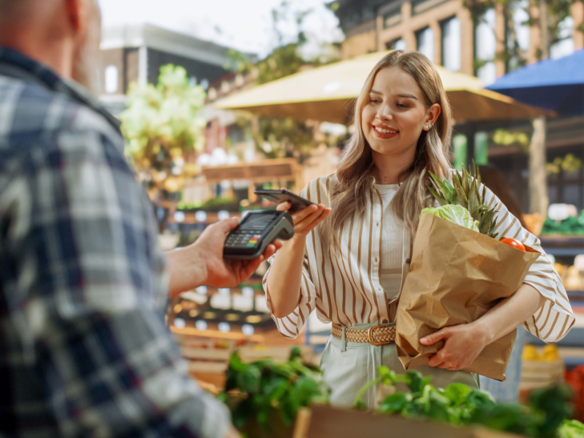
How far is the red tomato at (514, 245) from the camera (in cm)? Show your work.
Edge pixels: (501, 238), (529, 250)
True span ≈ 7.7 cm
Span in the image = √((529 − 501)² + (250 − 238)²) = 30 px
Focal length ≈ 680 px
Distance from the camera = focal length × true span ÷ span in the image = 680 × 7.7 ÷ 30 = 174.5 cm
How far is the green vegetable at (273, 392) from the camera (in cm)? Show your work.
Edge pixels: (217, 395), (328, 395)
True span ≈ 17.8 cm
Span in the image = 328 − 217 = 111 px
Distance from the camera = focal length × true span ÷ span in the image = 680 × 17.8 ÷ 111 = 109.0 cm
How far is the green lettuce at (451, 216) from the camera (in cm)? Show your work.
Edge pixels: (421, 210), (479, 230)
True span ≈ 15.6 cm
Span in the image = √((479 − 421)² + (230 − 210)²) = 61 px
Distance from the camera = focal length × true span ÷ span in the image = 680 × 15.6 ÷ 61 = 173.9 cm
